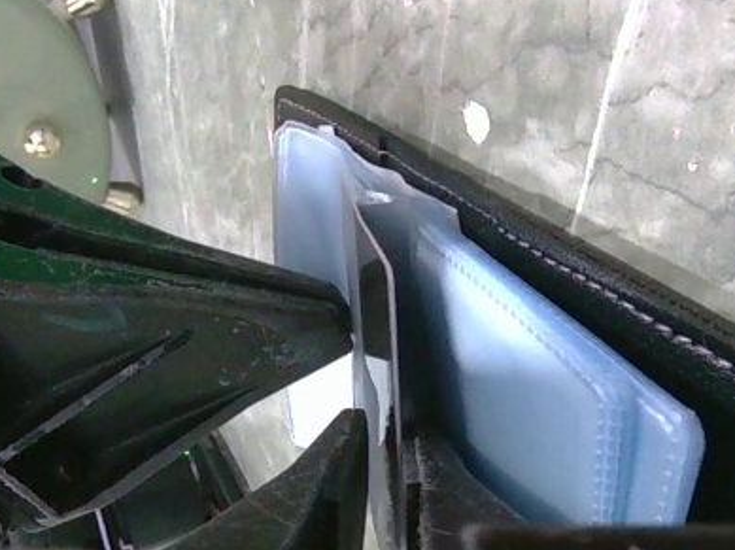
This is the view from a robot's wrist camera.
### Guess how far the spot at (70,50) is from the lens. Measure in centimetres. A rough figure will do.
Approx. 47 centimetres.

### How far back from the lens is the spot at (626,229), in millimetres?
Approx. 92 millimetres.

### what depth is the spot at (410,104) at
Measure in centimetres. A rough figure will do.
Approx. 14 centimetres.

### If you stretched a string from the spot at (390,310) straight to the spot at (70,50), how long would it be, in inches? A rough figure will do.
Approx. 16 inches.

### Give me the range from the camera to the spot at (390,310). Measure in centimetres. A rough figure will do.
Approx. 13 centimetres.

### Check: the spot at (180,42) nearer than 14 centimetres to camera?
No.

